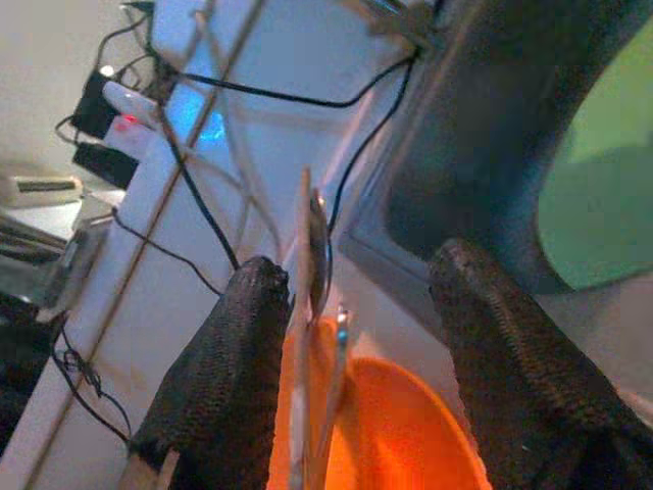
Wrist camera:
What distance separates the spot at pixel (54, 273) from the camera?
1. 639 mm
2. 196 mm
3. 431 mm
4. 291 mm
3. 431 mm
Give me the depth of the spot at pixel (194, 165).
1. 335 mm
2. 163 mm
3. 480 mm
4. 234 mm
3. 480 mm
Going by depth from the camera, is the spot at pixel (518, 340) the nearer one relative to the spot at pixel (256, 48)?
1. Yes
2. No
1. Yes
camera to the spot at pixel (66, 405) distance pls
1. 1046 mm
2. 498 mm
2. 498 mm
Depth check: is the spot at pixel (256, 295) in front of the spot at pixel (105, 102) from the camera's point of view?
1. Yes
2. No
1. Yes
